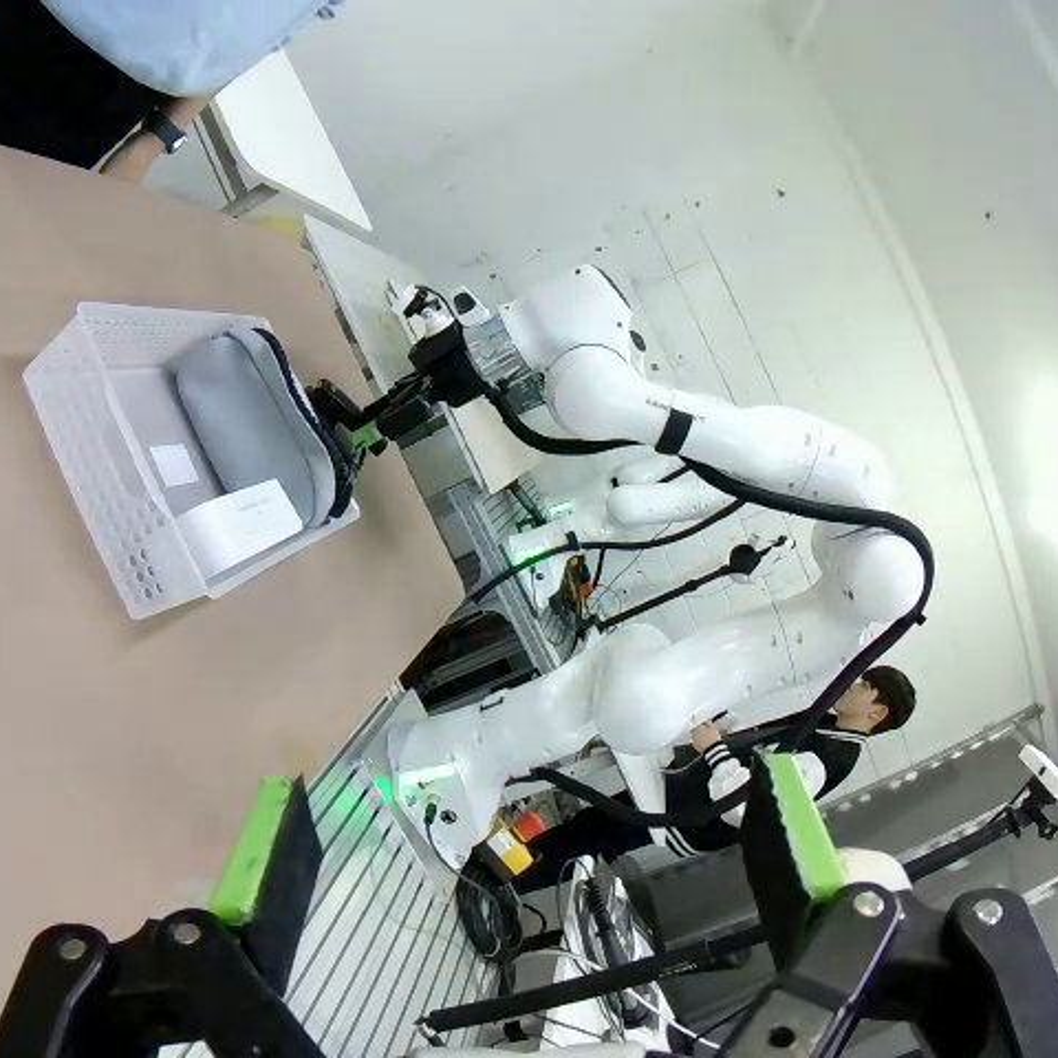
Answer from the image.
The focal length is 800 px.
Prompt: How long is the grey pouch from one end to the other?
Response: 184 mm

